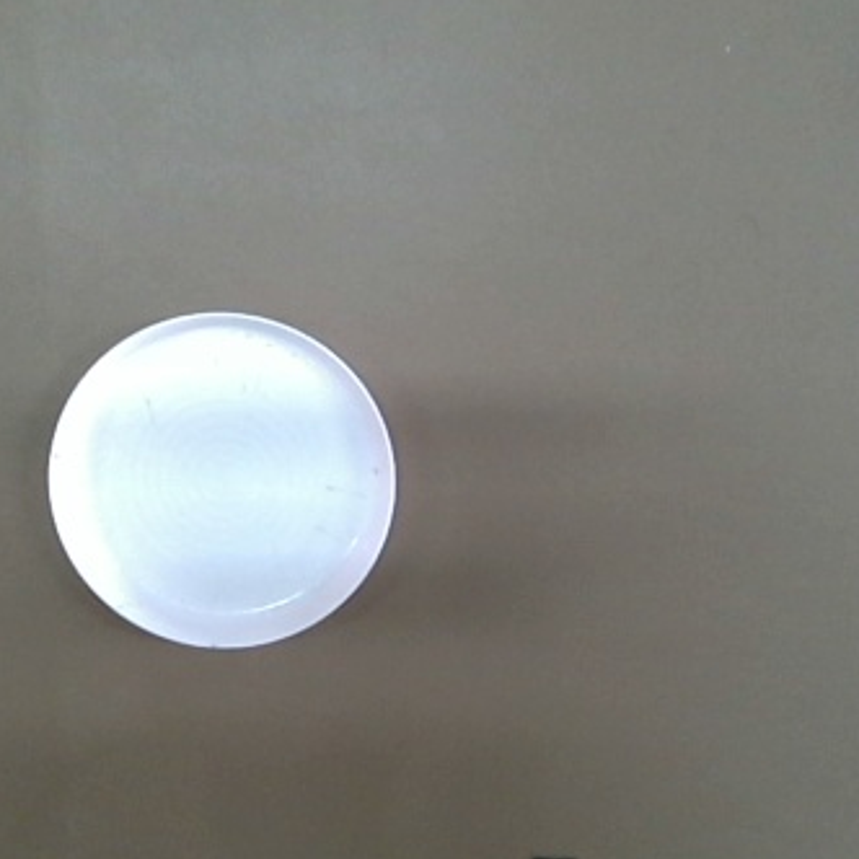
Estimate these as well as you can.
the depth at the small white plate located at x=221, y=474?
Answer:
552 millimetres
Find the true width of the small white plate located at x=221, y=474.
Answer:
185 millimetres
